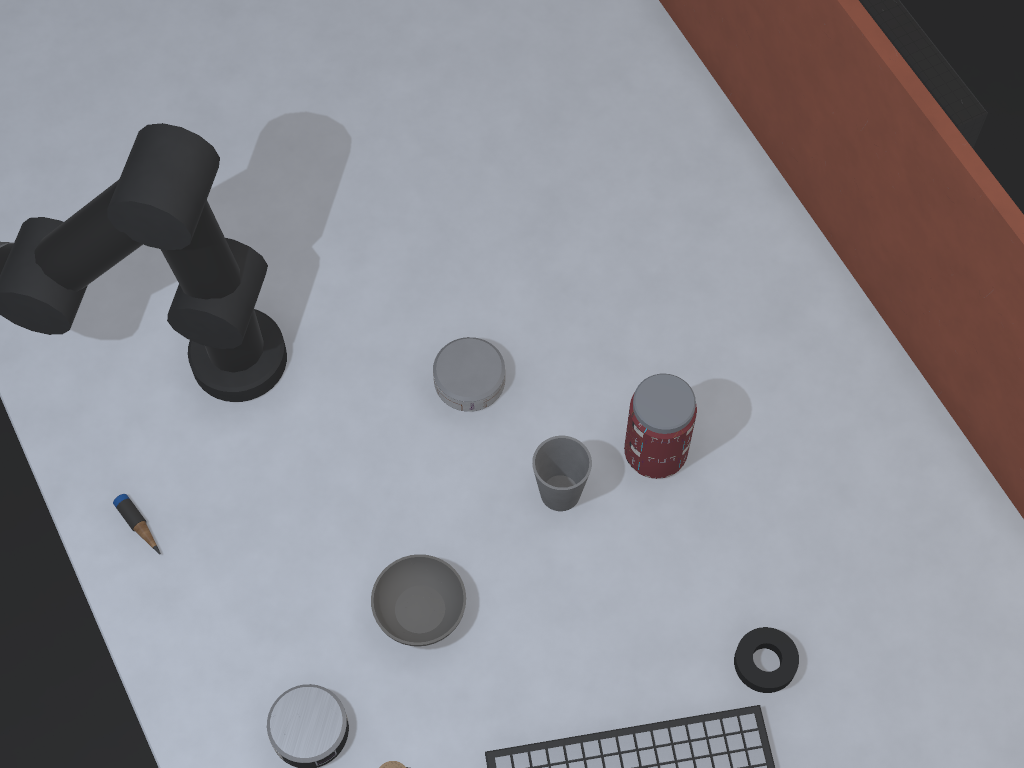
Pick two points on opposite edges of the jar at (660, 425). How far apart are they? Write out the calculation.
Actual size ~ 7.1 cm
Edge pixels: (628, 421), (692, 430)
Size in the image = sqrt((692 - 628)**2 + (430 - 421)**2) = 65 px
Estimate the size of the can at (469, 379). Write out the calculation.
Actual size ~ 8.9 cm
Edge pixels: (469, 337), (469, 411)
Size in the image = 411 - 337 = 74 px
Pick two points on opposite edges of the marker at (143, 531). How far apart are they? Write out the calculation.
Actual size ~ 8.4 cm
Edge pixels: (117, 496), (159, 553)
Size in the image = sqrt((159 - 117)**2 + (553 - 496)**2) = 71 px
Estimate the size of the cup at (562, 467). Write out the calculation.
Actual size ~ 8.6 cm
Edge pixels: (562, 436), (562, 510)
Size in the image = 510 - 436 = 74 px
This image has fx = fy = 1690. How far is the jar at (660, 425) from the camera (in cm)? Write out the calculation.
Distance from the camera = focal length * actual size / size in the image = 1690 * 7.1 / 65 = 184.6 cm
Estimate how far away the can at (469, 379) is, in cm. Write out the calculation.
Distance from the camera = focal length * actual size / size in the image = 1690 * 8.9 / 74 = 203.3 cm
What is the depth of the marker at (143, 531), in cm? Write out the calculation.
Distance from the camera = focal length * actual size / size in the image = 1690 * 8.4 / 71 = 199.9 cm
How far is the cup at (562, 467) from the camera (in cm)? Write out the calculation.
Distance from the camera = focal length * actual size / size in the image = 1690 * 8.6 / 74 = 196.4 cm
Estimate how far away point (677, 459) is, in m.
1.918
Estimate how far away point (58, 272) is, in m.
1.756
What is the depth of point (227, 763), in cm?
181.3
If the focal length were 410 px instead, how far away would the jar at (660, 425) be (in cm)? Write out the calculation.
Distance from the camera = focal length * actual size / size in the image = 410 * 7.1 / 65 = 44.8 cm
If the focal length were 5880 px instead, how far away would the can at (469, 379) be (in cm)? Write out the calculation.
Distance from the camera = focal length * actual size / size in the image = 5880 * 8.9 / 74 = 707.2 cm
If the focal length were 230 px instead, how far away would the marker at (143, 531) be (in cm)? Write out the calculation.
Distance from the camera = focal length * actual size / size in the image = 230 * 8.4 / 71 = 27.2 cm
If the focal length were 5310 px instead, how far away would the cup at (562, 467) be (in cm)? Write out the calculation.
Distance from the camera = focal length * actual size / size in the image = 5310 * 8.6 / 74 = 617.1 cm
